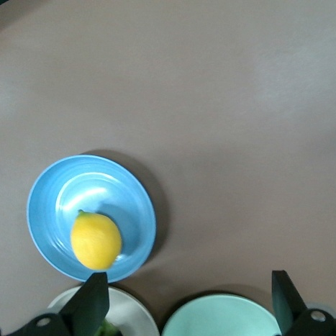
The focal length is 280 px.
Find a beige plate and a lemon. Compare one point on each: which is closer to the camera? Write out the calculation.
Beige plate: at (131, 316), depth ~ 44.8 cm
Lemon: at (96, 241), depth ~ 37.8 cm
Depths: 37.8 < 44.8
Closer: lemon
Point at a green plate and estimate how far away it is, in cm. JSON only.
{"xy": [221, 324], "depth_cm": 44.2}
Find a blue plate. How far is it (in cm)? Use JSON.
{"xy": [50, 195], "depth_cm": 42.2}
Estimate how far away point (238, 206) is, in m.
0.411
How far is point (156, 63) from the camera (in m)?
0.383
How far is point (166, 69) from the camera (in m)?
0.383
